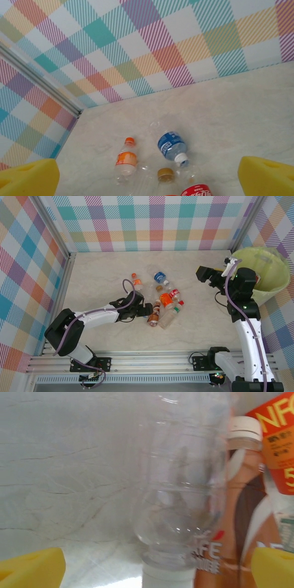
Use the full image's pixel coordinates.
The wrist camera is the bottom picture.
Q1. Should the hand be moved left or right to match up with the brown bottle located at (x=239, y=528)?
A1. Right, judging by the image.

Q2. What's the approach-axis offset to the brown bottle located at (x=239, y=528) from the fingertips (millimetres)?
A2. 22 mm in the pointing direction.

